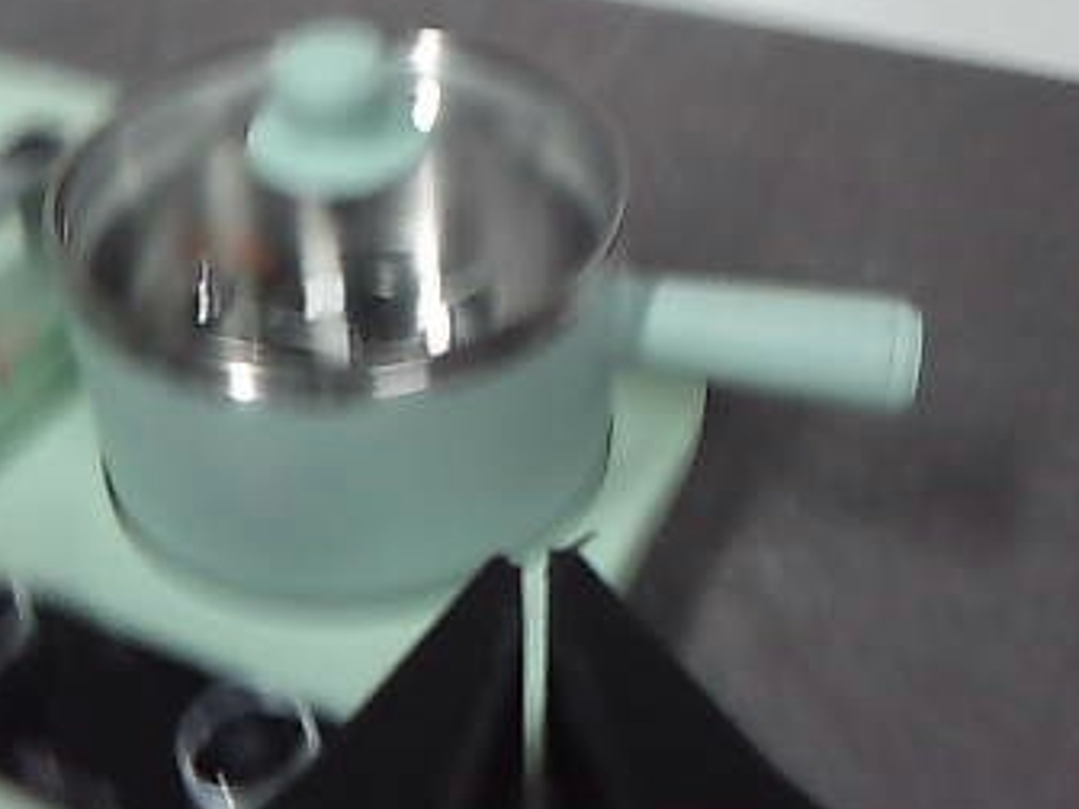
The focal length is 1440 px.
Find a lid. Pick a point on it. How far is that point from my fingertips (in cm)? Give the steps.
Where the fingertips would meet: at (538, 603), depth: about 12.3 cm
Lid: at (348, 210), depth: about 38.5 cm
Ahead = object depth - fingertip depth = 38.5 - 12.3 = 26.2 cm
Right of the fingertips: about -4.9 cm
Down from the fingertips: about -4.2 cm
Straight-line distance = sqrt(ahead^2 + right^2 + down^2) = sqrt(26.2^2 + (-4.9)^2 + (-4.2)^2) = 27.0 cm
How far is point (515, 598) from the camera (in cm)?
11.1
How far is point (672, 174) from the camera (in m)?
0.66
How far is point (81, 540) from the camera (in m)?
0.41
